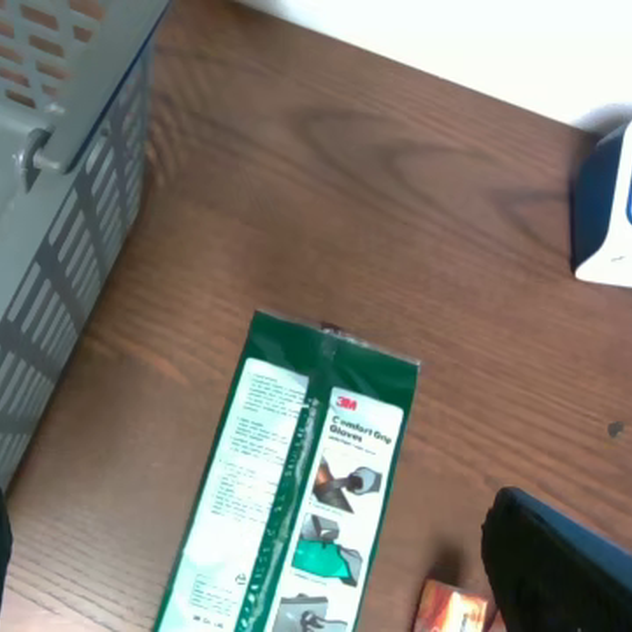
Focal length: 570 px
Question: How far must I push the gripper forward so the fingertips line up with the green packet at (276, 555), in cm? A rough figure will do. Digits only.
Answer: 22

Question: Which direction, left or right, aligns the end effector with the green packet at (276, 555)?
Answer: right

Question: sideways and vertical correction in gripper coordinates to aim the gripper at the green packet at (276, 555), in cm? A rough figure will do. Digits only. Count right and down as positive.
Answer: [2, 26]

